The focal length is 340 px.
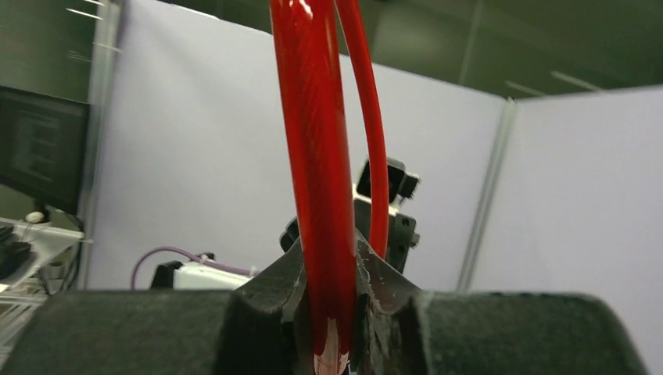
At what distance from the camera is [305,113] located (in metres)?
0.075

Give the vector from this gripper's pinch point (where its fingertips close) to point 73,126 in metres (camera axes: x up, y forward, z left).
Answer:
(0.135, 0.447, 0.465)

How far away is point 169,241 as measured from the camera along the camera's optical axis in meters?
0.818

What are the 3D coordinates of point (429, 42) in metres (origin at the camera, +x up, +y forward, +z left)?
(0.957, 2.163, -0.610)

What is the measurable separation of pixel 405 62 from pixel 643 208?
176.7 centimetres

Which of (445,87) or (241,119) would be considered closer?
(241,119)

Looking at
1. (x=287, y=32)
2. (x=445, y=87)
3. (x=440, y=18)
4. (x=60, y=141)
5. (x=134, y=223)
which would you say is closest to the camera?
(x=287, y=32)

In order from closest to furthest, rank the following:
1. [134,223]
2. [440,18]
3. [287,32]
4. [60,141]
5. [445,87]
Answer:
[287,32] → [60,141] → [134,223] → [445,87] → [440,18]

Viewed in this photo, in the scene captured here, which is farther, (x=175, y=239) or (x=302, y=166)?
(x=175, y=239)

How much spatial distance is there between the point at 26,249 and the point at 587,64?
2.958 metres

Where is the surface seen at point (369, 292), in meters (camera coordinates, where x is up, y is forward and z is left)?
(-0.023, 0.078, -0.008)

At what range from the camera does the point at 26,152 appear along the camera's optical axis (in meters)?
0.654

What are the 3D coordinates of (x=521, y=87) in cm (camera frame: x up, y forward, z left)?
(69.2, 224.2, -125.1)

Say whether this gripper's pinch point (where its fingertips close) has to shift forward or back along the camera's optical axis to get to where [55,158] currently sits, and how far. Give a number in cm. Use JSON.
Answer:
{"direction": "forward", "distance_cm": 47.1}

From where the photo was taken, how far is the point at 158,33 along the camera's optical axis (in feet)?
2.436

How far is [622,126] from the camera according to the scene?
0.690m

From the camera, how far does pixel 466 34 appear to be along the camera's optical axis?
217.1 cm

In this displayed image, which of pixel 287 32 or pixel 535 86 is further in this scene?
pixel 535 86

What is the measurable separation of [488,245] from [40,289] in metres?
1.126

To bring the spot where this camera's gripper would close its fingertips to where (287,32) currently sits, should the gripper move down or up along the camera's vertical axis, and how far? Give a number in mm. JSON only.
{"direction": "up", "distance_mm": 52}

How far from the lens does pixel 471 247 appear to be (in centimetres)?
102.0

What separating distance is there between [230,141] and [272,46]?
9.87 inches

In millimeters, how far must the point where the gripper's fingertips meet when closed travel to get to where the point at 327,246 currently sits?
66

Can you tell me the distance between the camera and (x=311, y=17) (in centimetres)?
7.0

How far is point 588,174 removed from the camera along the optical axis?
0.740m

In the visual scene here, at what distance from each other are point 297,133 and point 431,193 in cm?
94.5

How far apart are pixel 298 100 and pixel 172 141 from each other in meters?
0.806
